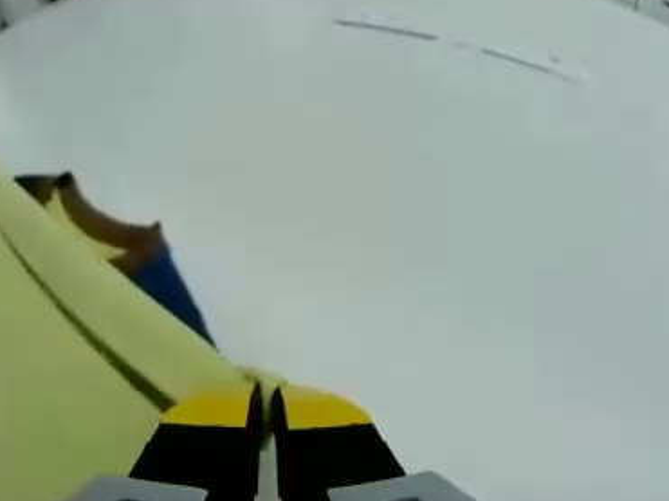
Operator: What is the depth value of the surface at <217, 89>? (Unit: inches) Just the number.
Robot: 12.0
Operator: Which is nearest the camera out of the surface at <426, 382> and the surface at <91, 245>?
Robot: surface at <426, 382>
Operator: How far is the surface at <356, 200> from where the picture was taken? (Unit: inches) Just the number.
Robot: 8.3
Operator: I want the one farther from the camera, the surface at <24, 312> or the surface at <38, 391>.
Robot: surface at <24, 312>
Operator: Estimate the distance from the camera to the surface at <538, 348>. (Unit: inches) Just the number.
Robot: 6.0
